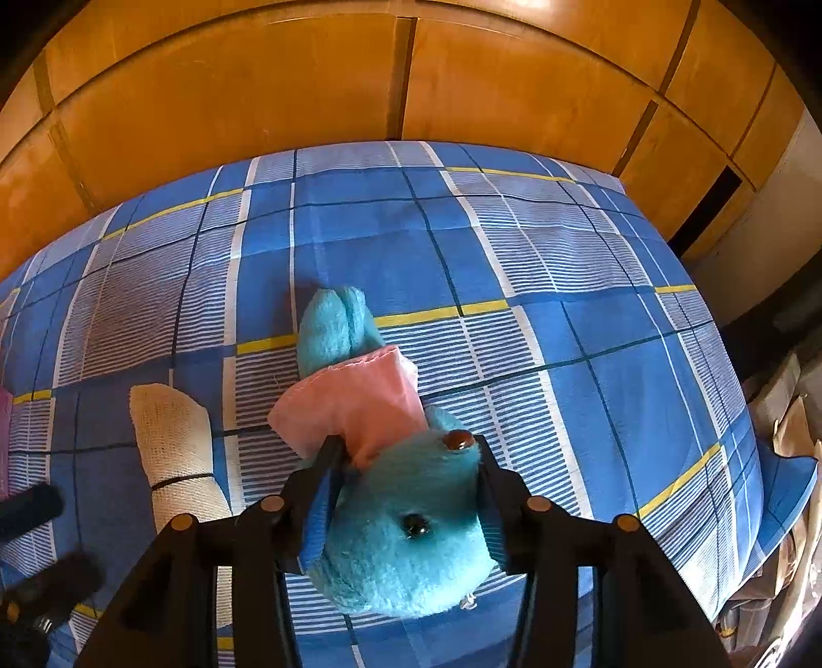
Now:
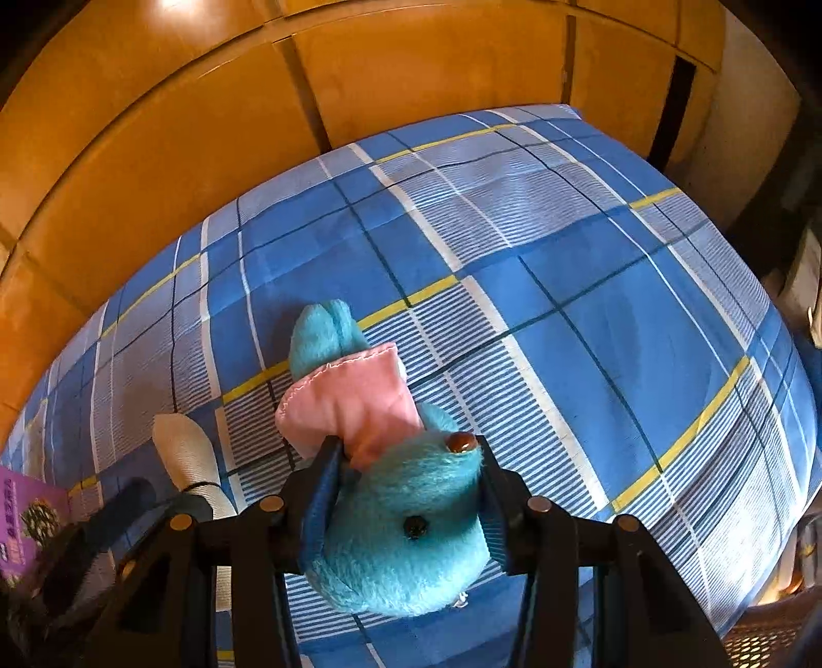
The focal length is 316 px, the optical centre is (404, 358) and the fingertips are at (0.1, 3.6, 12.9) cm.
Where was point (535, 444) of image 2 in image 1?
[549, 472]
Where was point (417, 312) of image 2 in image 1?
[467, 323]
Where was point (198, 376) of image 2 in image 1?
[212, 315]
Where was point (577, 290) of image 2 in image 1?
[603, 348]
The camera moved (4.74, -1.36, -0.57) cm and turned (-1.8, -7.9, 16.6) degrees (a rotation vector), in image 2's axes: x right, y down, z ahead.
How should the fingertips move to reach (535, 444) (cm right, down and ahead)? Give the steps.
Same point in image 1: (549, 472)
Lens distortion: too large to triangulate
Depth by eye ≈ 14.6 cm
Right of the camera ≈ 6.7 cm
Down from the camera ≈ 4.3 cm
Offset = (right, down, depth) − fingertips = (6.7, 4.3, 14.6) − (0.1, 3.6, 12.9) = (6.6, 0.7, 1.7) cm
Between the fingers? no
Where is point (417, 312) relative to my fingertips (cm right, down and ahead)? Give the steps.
Same point in image 1: (467, 323)
Lens distortion: small
With the camera's turn undone = (467, 323) rotated by (1.8, 7.9, -16.6) degrees = (499, 288)
Shift in x = 499 − 417 = 82 px
Pixels from centre = 499 − 404 = 95 px
Depth = (focal length × move right − pixels from centre × move ahead) ÷ shift = (316 × 4.74 − 95 × (-0.57)) ÷ 82 = (1497.84 − (-54.15)) ÷ 82 = 1551.99 ÷ 82 = 18.9 cm
Right of the camera = (x − centre x) × depth ÷ focal length = (417 − 404) × 18.9 ÷ 316 = 0.8 cm
Down from the camera = (y − centre y) × depth ÷ focal length = (312 − 358) × 18.9 ÷ 316 = -2.8 cm
Offset = (right, down, depth) − fingertips = (0.8, -2.8, 18.9) − (0.1, 3.6, 12.9) = (0.7, -6.4, 6.0) cm
Between the fingers? no
